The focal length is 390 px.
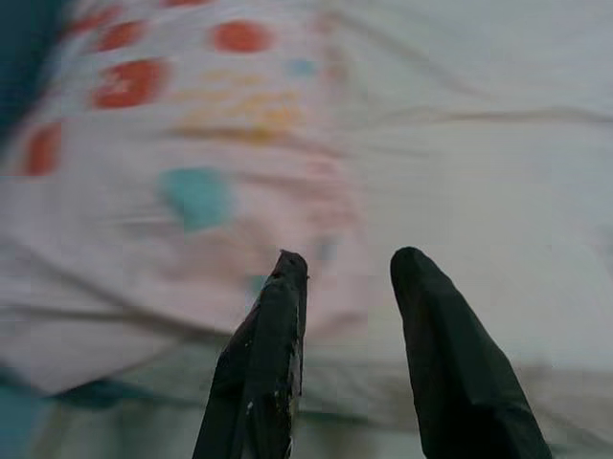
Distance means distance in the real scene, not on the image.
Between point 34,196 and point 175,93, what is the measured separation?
0.495ft

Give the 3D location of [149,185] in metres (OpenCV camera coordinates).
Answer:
(-0.128, -0.038, 0.320)

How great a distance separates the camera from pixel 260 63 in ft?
1.261

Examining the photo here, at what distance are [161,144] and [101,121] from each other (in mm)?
68

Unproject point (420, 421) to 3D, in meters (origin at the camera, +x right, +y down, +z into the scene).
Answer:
(0.022, 0.037, 0.078)

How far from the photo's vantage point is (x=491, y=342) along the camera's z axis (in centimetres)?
7.0

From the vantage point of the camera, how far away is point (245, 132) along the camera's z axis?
329 mm

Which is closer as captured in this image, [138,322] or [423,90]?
[138,322]

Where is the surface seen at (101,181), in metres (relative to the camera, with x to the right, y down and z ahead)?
(-0.172, -0.043, 0.329)

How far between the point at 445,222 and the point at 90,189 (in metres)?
0.356

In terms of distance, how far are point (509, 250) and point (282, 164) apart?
26.8 cm

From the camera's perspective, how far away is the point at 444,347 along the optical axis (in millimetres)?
70

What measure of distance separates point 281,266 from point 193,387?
0.433 m

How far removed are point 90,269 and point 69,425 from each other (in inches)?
27.51

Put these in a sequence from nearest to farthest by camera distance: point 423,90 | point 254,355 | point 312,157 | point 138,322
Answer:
point 254,355
point 312,157
point 138,322
point 423,90

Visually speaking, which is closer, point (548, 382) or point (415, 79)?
point (548, 382)

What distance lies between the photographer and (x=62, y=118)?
1.195 feet

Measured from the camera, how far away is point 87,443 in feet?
2.693

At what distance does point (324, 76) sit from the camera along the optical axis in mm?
440

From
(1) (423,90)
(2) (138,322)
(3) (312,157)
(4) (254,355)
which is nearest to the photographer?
(4) (254,355)

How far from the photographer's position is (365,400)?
41.5cm

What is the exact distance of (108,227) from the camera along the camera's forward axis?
0.327m

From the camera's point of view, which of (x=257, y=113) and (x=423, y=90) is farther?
(x=423, y=90)
